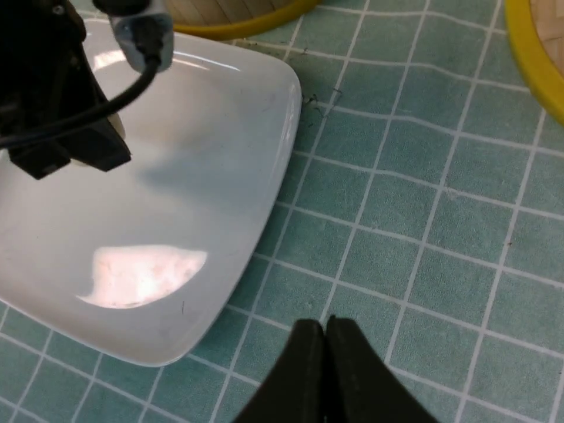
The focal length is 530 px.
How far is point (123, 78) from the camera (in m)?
0.43
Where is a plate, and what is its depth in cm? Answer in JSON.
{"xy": [183, 176], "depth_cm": 39.7}
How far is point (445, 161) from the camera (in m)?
0.35
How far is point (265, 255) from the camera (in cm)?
36.6
